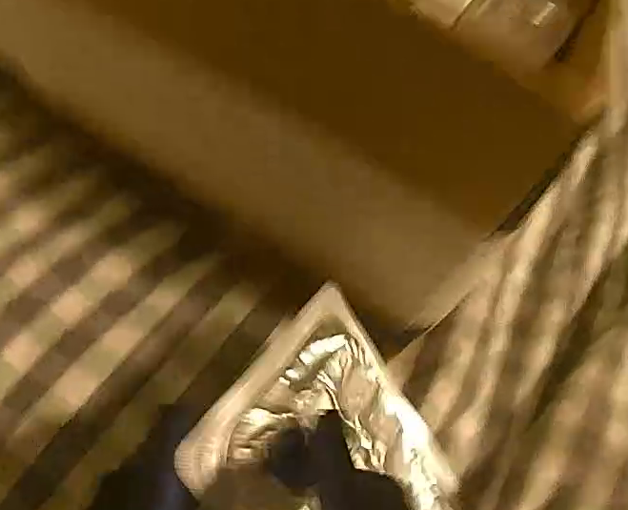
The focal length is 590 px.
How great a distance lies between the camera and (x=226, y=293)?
0.617 feet

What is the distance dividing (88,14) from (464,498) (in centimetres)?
18.3

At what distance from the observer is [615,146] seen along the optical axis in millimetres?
307

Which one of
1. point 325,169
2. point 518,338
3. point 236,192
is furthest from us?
point 518,338

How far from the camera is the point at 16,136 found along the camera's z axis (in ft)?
0.65

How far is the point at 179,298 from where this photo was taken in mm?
180

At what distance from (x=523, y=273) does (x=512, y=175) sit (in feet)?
0.36

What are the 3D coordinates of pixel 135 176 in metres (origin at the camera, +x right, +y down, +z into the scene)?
(-0.063, -0.028, 0.202)

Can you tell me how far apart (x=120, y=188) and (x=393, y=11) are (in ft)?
0.40

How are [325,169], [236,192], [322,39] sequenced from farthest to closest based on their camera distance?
1. [236,192]
2. [325,169]
3. [322,39]

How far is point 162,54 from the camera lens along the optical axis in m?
0.16

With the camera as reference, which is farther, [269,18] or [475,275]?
[475,275]

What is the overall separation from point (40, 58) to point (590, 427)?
0.22 metres

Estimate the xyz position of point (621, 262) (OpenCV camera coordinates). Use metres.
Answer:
(0.140, 0.002, 0.242)

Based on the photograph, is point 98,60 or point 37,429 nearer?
point 37,429

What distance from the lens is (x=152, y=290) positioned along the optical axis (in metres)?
0.18

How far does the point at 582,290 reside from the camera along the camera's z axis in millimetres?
228

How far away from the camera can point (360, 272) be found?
176 millimetres

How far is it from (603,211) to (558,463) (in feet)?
0.50

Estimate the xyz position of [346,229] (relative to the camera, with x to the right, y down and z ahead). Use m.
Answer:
(0.009, -0.007, 0.167)

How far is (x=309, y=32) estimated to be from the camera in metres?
0.13

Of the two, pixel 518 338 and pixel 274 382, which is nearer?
pixel 274 382

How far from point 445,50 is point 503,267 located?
0.13 metres
